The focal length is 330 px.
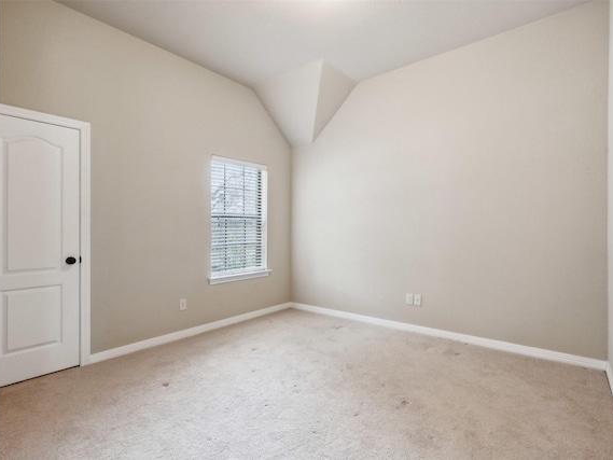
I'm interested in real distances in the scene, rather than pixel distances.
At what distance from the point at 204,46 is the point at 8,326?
9.81 ft

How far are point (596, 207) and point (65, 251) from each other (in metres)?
4.50

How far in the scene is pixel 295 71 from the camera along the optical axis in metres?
3.94

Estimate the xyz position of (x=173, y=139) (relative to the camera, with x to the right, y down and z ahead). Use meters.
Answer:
(-1.41, -0.97, 3.61)

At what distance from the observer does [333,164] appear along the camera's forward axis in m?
4.50

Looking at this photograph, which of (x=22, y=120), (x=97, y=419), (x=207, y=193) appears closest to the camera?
(x=97, y=419)

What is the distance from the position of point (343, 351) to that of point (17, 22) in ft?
12.5

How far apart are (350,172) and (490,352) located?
2552 mm

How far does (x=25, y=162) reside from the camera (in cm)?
267

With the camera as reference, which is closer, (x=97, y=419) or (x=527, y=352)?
(x=97, y=419)

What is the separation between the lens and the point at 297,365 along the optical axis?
115 inches

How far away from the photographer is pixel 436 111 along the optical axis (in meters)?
3.59

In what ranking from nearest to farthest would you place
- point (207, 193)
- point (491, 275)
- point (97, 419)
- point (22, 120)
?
point (97, 419) < point (22, 120) < point (491, 275) < point (207, 193)

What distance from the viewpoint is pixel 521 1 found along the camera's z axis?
270 cm

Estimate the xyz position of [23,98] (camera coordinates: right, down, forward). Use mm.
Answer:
(-2193, -1019, 2660)

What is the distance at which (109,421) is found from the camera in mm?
2104

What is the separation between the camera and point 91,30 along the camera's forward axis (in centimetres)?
301

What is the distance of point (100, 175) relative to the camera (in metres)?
3.08

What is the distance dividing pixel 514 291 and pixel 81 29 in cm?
459

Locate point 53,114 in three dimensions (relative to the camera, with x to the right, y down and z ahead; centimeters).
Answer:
(-208, -95, 281)

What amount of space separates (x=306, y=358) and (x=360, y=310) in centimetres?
137

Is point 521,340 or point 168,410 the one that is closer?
point 168,410

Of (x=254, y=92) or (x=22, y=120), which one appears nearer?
(x=22, y=120)
